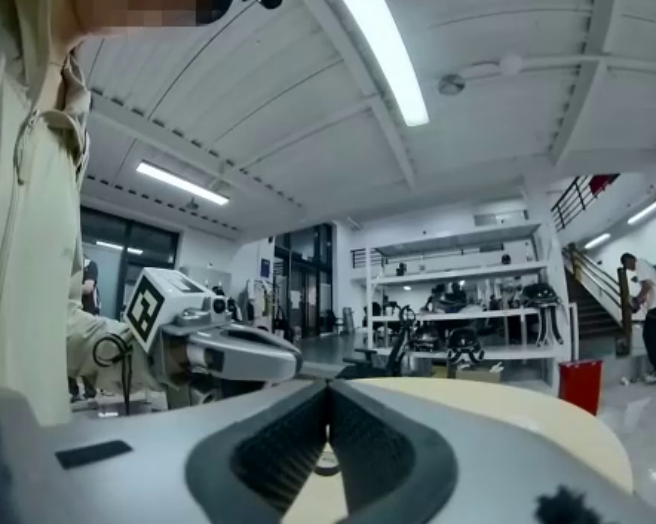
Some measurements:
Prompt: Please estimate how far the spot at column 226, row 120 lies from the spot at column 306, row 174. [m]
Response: 1.20

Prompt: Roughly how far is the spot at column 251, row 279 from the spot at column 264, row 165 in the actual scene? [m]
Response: 2.58

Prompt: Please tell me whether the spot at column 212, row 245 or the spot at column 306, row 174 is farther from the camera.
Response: spot at column 212, row 245

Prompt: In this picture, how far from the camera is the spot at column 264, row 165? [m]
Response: 2.57

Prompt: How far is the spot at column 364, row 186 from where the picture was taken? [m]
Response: 3.07

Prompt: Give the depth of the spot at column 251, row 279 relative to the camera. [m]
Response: 4.47

